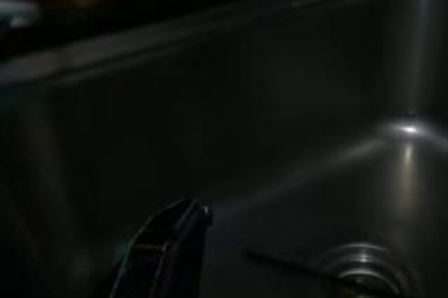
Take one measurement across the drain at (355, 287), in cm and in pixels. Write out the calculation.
Real size ≈ 8.6 cm
Edges: (319, 287), (413, 287)
Size in pixels = 413 − 319 = 94 px
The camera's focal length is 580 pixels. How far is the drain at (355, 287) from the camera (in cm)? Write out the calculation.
Distance from the camera = focal length × real size / size in pixels = 580 × 8.6 / 94 = 53.1 cm
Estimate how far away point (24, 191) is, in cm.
39.5
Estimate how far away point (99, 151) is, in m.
0.473
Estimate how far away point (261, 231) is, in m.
0.571
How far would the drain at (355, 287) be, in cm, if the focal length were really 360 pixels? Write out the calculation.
Distance from the camera = focal length × real size / size in pixels = 360 × 8.6 / 94 = 32.9 cm
